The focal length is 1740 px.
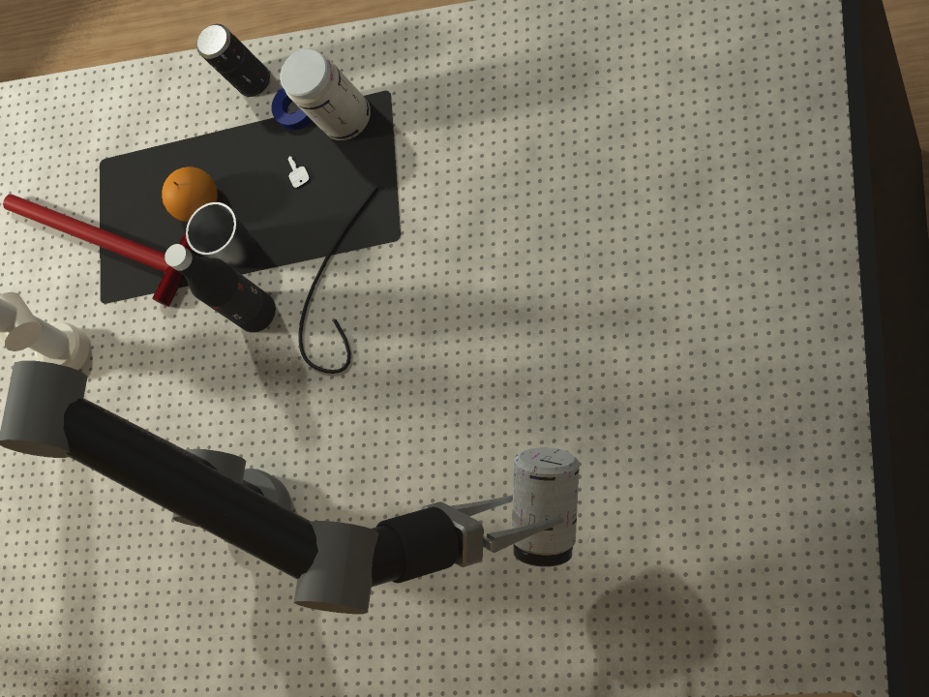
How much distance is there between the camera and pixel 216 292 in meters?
2.28

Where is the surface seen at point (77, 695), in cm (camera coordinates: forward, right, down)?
(233.8, -51.8, 46.5)

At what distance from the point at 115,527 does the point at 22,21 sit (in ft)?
5.50

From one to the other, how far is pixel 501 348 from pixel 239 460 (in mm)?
369

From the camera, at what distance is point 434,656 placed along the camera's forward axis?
2.18m

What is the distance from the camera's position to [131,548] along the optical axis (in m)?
2.38

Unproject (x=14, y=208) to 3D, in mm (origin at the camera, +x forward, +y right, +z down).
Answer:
(2590, -669, -208)

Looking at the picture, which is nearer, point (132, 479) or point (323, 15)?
point (132, 479)

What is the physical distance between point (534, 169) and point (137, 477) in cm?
76.3

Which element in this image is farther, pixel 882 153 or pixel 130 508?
pixel 130 508

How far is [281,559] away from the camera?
6.071 feet

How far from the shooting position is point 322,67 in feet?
7.62

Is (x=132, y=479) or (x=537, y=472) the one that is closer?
(x=132, y=479)

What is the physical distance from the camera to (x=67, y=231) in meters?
2.55

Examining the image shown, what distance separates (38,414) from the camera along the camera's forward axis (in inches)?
71.72

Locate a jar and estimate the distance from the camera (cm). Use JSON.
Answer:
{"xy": [546, 501], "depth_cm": 201.2}

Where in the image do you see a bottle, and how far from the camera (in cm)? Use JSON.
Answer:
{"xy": [224, 288], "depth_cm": 228.3}

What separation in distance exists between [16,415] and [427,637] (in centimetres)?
63.2

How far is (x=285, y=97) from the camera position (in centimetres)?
248.8
